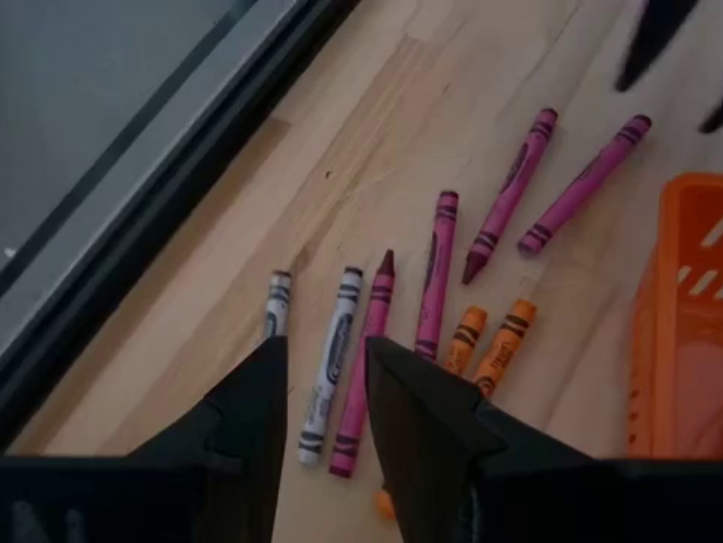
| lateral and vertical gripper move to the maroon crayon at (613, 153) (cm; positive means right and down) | 12.4, -3.5 |
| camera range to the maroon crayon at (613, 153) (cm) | 20.1 |
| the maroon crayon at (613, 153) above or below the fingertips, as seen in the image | above |
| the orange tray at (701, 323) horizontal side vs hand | right |
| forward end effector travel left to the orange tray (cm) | 5.7 |
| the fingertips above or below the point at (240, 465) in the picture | above |
